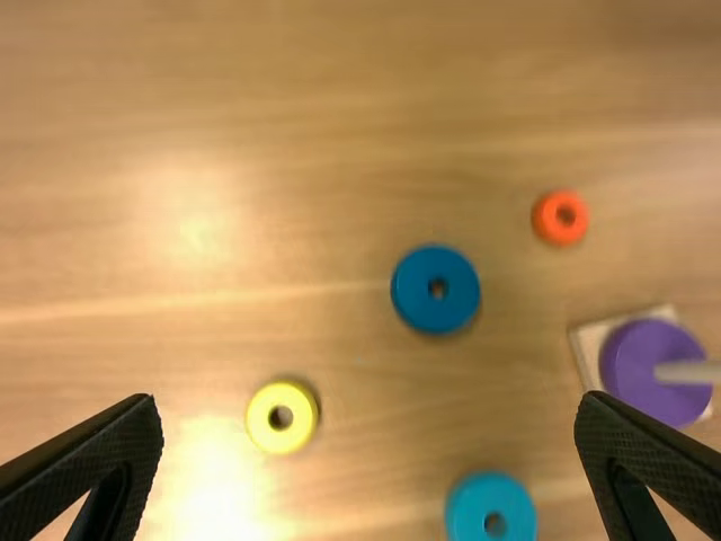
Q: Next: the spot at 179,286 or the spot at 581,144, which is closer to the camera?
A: the spot at 179,286
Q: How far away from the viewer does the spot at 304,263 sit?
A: 33.5 centimeters
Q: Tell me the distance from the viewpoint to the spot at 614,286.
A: 35.5 centimeters
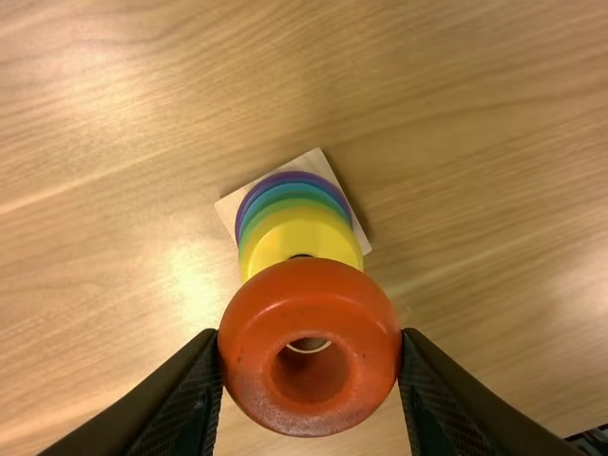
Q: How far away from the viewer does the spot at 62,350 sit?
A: 28.4 centimeters
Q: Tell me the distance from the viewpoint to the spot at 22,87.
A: 25.2 centimeters
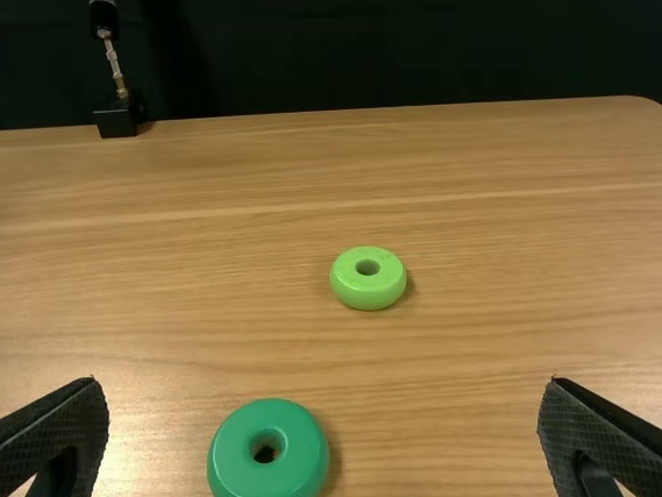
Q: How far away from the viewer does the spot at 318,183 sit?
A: 44.8 centimeters
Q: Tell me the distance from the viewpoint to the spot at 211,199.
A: 43.1 centimeters
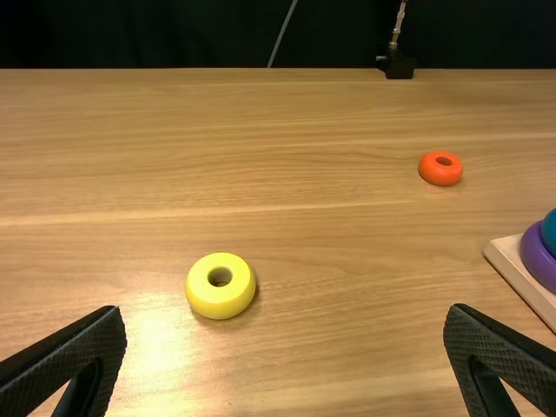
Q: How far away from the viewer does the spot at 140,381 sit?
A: 19.7 centimeters
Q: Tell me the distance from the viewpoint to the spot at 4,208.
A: 29.8 centimeters
